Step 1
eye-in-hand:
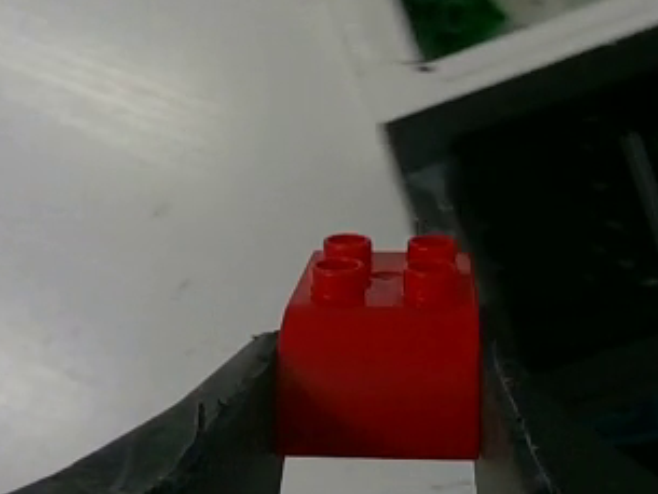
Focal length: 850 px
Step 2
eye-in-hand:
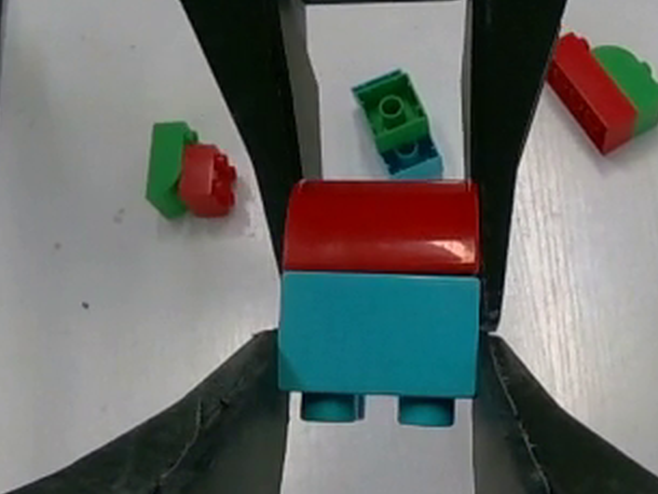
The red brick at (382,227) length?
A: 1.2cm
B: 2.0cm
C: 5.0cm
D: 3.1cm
D

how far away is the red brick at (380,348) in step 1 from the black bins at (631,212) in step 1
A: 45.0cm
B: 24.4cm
B

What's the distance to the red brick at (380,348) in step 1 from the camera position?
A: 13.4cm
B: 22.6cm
A

